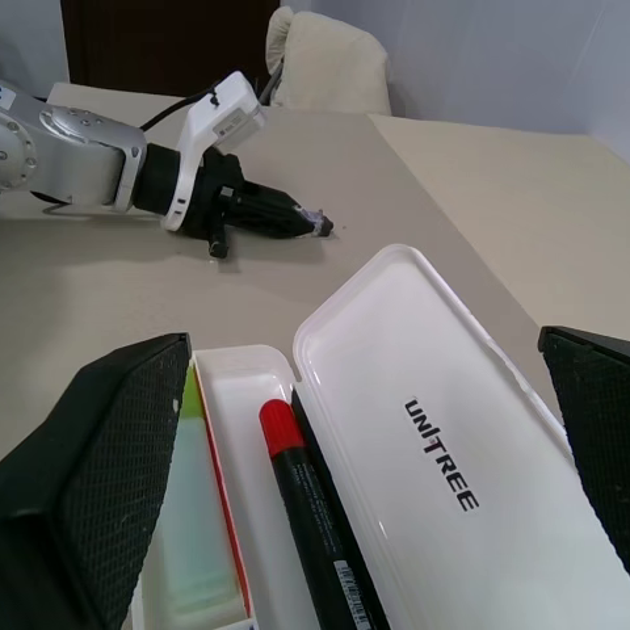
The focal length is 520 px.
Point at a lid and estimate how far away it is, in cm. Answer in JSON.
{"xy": [479, 532], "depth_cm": 19.0}
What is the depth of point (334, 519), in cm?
21.3
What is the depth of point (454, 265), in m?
0.447
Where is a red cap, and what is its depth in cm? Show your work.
Position in the image: (281, 429)
Edges: (263, 431), (295, 420)
Size in pixels = √((295 − 263)² + (431 − 420)²) = 34 px
Physical size ≈ 1.6 cm
Distance from the camera = focal length × physical size ÷ size in pixels = 520 × 1.6 ÷ 34 = 24.5 cm
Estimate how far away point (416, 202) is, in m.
0.527
